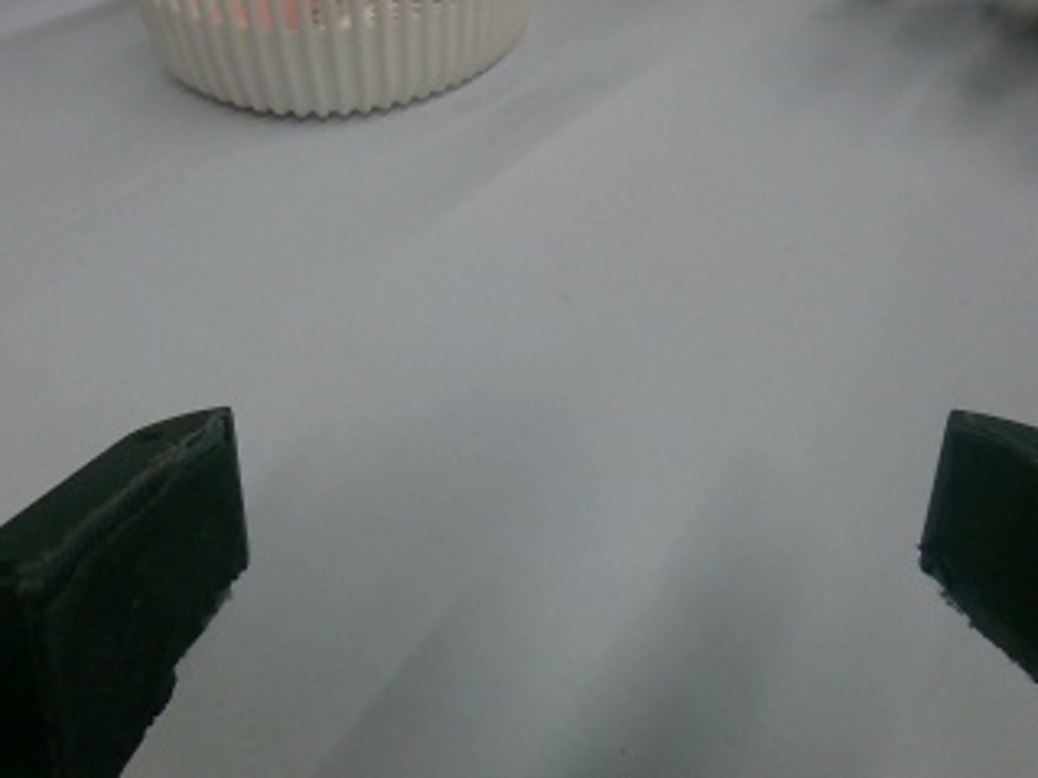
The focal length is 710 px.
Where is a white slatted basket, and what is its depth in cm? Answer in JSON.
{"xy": [284, 53], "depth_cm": 21.9}
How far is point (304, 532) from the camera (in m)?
0.146
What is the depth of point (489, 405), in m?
0.170
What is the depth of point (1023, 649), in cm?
7.7
